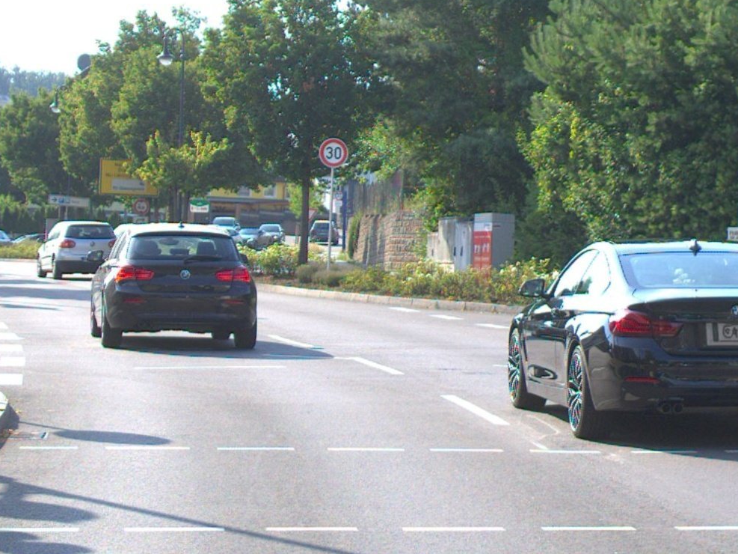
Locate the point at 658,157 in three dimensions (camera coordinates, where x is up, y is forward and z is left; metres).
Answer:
(2.09, 44.99, -5.09)

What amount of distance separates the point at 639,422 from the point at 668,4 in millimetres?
29096

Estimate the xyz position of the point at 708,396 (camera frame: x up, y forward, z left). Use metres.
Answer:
(-0.76, 16.51, -2.19)

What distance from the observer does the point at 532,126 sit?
2144 inches

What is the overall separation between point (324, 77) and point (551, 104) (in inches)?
193

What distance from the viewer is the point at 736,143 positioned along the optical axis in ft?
142

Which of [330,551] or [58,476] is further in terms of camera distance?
[58,476]

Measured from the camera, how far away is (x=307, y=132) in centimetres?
5541

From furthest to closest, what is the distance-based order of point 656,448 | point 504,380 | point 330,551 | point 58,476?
point 504,380
point 656,448
point 58,476
point 330,551

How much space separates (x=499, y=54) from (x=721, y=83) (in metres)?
13.5

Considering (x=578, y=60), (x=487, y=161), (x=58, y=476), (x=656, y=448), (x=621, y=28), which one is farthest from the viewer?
(x=487, y=161)

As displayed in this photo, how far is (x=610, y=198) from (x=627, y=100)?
201 centimetres

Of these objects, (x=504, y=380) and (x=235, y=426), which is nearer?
(x=235, y=426)

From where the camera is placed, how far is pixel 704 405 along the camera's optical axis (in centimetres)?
1659

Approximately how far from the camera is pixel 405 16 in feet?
188

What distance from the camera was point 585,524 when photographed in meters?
12.8

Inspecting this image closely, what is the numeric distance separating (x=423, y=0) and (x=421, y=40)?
1.88m

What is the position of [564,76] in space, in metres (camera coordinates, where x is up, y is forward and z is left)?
(3.70, 47.70, -3.64)

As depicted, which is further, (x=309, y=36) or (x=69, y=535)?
(x=309, y=36)

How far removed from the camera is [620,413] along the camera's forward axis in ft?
56.2

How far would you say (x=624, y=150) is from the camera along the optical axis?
4609cm

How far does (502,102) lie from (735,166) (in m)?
13.5

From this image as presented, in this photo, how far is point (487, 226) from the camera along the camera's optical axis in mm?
53408
